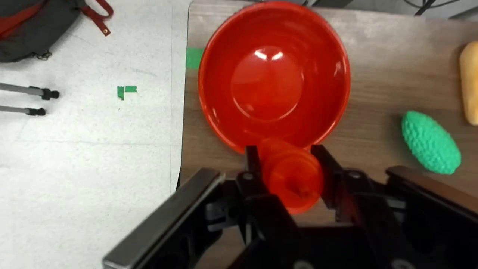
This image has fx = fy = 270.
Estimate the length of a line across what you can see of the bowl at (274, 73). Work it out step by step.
Actual span ≈ 15.5 cm
Edges: (198, 81), (349, 70)
Apparent span = sqrt((349 - 198)^2 + (81 - 70)^2) = 151 px
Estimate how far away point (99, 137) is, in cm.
101.7
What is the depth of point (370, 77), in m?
0.341
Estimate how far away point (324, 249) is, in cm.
8.1
